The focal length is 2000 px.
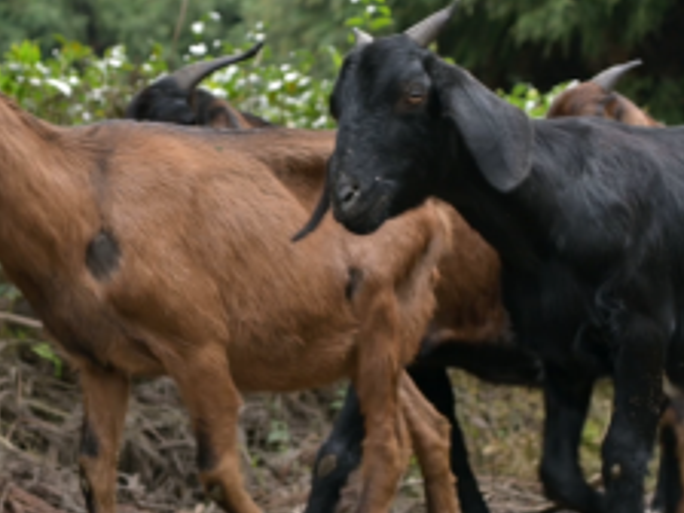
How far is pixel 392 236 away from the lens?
253 inches

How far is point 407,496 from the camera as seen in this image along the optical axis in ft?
30.5

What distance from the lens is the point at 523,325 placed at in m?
6.42

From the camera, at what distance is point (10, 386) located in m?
8.60

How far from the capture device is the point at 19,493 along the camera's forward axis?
7.87m

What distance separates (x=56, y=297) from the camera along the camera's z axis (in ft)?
19.0

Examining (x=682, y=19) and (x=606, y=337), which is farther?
(x=682, y=19)

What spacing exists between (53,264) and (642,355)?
184 centimetres

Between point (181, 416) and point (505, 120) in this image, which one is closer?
point (505, 120)

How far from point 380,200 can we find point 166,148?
78 centimetres

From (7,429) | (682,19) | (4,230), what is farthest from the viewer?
(682,19)

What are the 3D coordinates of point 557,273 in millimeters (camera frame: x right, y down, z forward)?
(671, 53, 6259)

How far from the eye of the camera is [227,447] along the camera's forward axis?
5.76m

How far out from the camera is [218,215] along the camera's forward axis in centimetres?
604

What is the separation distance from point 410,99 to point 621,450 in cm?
125

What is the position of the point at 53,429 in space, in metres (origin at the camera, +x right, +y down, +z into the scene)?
(-1.22, 0.73, 8.40)

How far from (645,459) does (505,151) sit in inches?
41.2

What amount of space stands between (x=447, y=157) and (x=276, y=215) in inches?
22.3

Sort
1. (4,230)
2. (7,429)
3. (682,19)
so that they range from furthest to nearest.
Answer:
(682,19) > (7,429) > (4,230)

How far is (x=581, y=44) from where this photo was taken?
26.1 m

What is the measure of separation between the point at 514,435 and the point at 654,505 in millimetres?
1869

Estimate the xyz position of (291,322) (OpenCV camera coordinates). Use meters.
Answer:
(-0.15, 0.20, 6.11)

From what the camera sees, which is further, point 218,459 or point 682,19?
point 682,19
